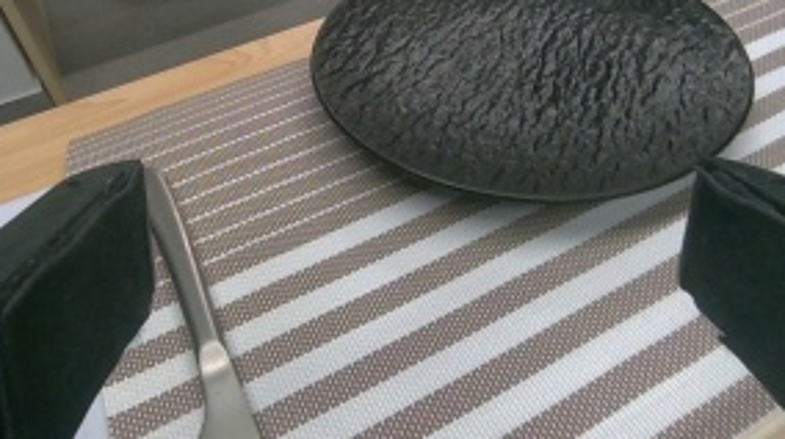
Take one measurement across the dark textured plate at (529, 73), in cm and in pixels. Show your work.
True size ≈ 19.9 cm
Edges: (313, 75), (750, 75)
Size in the image = 750 - 313 = 437 px
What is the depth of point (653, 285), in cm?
21.9
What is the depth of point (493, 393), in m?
0.196
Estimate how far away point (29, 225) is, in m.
0.072
